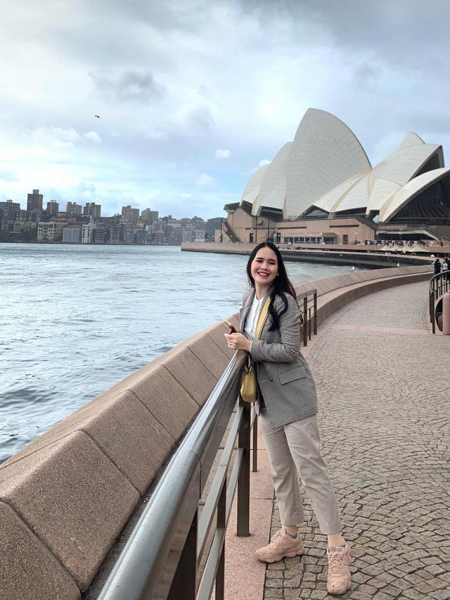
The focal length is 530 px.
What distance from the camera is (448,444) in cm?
389

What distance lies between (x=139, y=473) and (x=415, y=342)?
6713 mm

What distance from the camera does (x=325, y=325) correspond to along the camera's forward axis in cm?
1093

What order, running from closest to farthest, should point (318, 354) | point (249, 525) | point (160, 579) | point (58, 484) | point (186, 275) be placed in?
1. point (160, 579)
2. point (58, 484)
3. point (249, 525)
4. point (318, 354)
5. point (186, 275)

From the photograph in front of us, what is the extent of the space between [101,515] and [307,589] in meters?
0.92

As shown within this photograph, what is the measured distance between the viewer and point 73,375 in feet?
32.7

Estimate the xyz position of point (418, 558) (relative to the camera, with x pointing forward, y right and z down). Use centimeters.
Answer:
(241, 88, 118)

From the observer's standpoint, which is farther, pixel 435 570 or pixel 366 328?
pixel 366 328

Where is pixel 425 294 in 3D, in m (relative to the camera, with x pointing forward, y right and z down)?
(18.27, 6.97, -0.18)

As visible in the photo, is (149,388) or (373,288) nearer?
(149,388)

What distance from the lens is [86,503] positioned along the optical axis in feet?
7.13

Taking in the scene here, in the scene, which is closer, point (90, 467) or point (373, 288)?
point (90, 467)

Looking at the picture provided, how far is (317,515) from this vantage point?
2.29 m

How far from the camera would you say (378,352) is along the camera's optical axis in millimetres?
7648

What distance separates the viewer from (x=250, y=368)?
2.30 metres

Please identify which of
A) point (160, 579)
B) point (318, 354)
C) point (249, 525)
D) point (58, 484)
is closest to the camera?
point (160, 579)

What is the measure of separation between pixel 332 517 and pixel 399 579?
39 cm

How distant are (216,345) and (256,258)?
314cm

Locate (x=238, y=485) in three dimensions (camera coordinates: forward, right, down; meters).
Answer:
(2.43, 0.06, 0.85)

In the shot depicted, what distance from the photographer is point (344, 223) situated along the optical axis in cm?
7431

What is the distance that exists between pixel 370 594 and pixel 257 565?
1.61 ft

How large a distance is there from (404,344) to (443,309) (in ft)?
5.04

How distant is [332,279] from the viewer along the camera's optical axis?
17.8m
